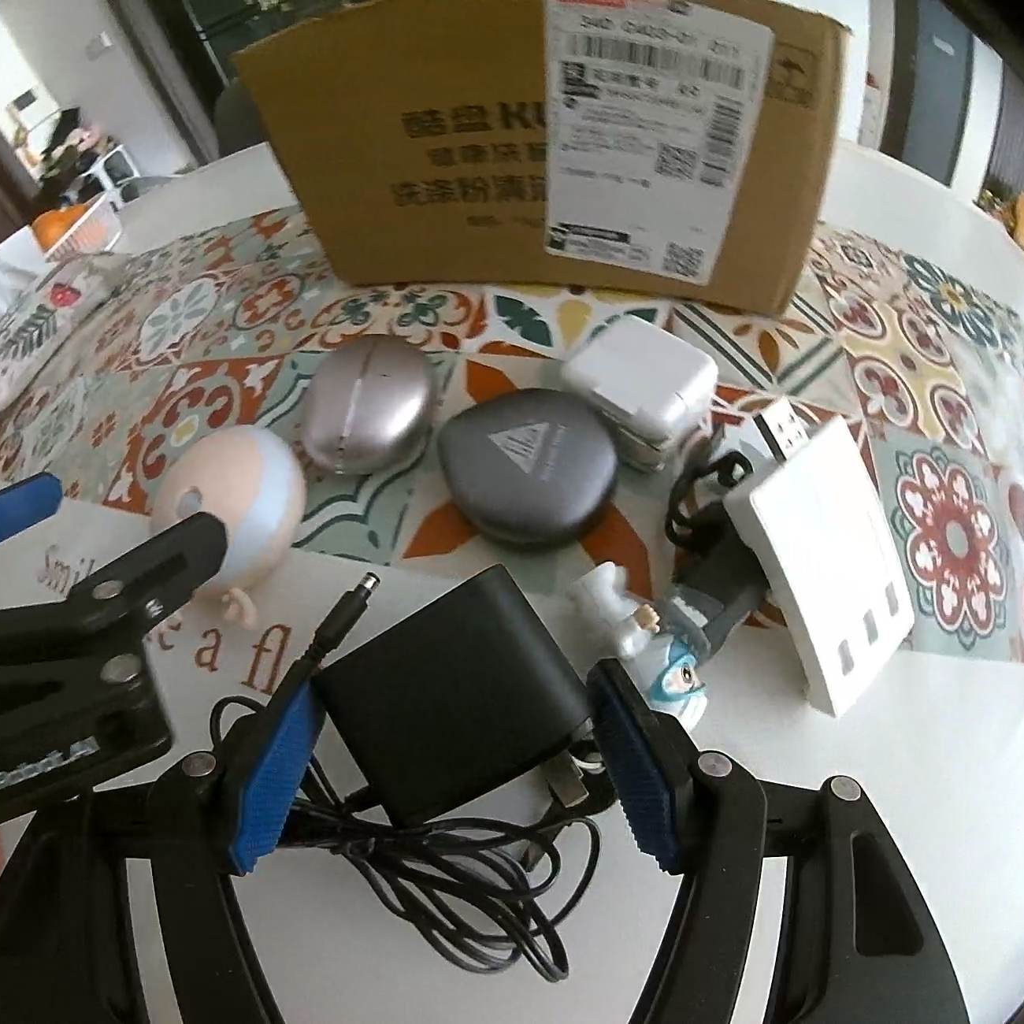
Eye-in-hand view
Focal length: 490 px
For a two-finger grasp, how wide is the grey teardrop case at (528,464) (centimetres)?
About 5.2 cm.
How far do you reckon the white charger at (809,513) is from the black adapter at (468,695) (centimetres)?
I get 9.8 cm.
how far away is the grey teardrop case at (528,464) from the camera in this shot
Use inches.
5.6 in from the camera.
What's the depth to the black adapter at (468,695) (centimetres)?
The depth is 9.6 cm.
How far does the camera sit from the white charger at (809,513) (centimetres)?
That's 10.2 cm.
